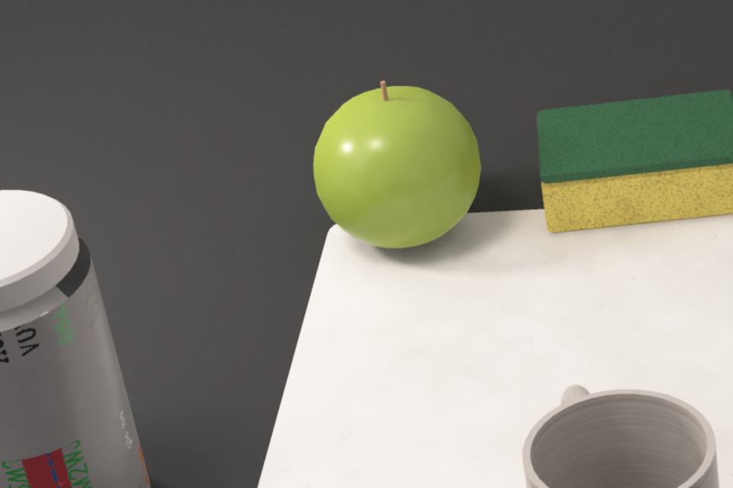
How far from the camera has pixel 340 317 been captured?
42.24 inches

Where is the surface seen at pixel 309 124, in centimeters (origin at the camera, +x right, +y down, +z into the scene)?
(-3.2, -6.7, 124.2)

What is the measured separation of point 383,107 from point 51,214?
0.232 m

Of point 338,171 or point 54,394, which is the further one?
point 338,171

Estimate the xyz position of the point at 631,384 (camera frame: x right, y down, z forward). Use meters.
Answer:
(0.120, 0.064, 0.993)

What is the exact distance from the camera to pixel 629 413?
2.826 ft

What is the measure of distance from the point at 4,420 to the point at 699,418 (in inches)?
11.01

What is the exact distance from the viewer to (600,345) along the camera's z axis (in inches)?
40.23

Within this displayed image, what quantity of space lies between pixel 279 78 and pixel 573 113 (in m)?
0.229

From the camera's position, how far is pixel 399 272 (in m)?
1.098

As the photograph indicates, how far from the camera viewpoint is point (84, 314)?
897mm

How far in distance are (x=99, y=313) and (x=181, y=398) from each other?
0.448 feet

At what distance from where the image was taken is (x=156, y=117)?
1.277 meters

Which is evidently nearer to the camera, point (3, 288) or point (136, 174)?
point (3, 288)

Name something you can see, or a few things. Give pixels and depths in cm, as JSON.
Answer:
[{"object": "sponge", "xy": [637, 161], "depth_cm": 108.4}]

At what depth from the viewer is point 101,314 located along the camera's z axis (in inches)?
36.04

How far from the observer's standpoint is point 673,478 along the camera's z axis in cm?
87.1
